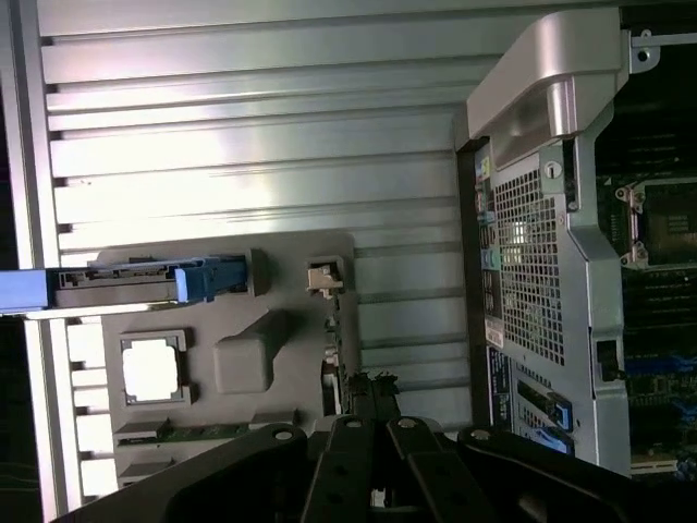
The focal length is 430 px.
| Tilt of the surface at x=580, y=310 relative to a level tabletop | 88 deg |
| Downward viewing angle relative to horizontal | 89 deg |
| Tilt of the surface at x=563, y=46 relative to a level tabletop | 15 deg |
